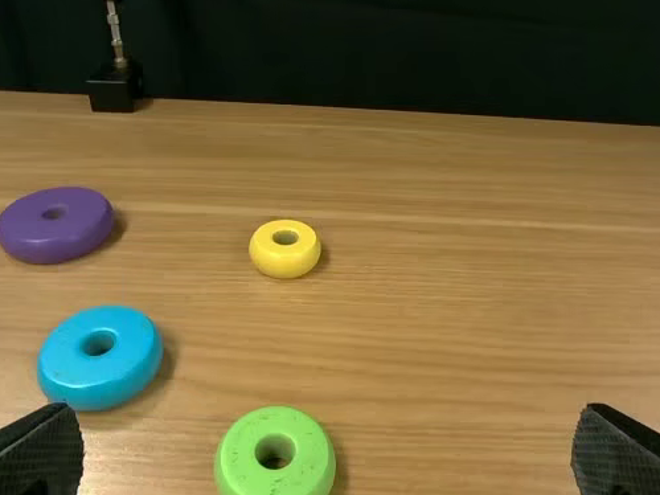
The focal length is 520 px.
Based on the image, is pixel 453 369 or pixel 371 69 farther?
pixel 371 69

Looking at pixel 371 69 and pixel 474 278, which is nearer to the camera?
pixel 474 278

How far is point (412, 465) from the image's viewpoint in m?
0.25

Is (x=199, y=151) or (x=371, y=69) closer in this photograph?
(x=199, y=151)

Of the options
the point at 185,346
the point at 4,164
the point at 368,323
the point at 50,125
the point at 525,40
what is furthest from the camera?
the point at 525,40

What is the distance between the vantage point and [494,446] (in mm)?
257

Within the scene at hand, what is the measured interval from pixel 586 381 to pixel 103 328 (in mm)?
272

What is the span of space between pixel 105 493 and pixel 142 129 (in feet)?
1.29

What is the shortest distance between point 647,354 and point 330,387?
0.647 feet

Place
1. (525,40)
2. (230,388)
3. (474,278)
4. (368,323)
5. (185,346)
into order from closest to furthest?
(230,388) < (185,346) < (368,323) < (474,278) < (525,40)

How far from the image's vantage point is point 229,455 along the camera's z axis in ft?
0.73

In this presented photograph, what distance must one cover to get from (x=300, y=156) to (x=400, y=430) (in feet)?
1.00

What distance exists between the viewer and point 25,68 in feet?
2.28

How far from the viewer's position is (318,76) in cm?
67.8

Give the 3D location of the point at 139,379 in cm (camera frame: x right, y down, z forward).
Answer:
(-9.7, 6.7, 26.1)

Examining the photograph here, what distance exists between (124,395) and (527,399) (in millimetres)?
213

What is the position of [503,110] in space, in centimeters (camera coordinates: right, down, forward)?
(23.1, -18.3, 68.5)

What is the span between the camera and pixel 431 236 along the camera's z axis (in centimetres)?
40.2

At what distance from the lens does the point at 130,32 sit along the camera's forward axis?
66.0 centimetres

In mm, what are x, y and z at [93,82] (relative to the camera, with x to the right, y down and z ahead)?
(-253, -177, 542)

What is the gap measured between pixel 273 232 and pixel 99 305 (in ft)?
0.40

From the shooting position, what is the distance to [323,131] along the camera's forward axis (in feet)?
1.79

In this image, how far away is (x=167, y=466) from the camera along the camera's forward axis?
238mm
